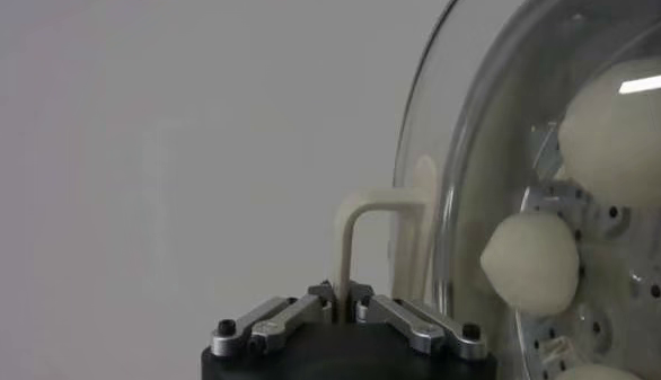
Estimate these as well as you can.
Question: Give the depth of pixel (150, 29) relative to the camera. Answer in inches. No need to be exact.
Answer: 19 in.

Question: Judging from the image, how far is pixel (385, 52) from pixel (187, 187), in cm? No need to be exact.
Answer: 32 cm.

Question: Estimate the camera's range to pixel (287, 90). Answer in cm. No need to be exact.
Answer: 50 cm.

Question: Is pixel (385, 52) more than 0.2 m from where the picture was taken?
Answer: Yes.

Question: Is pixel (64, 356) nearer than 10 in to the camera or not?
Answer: No.

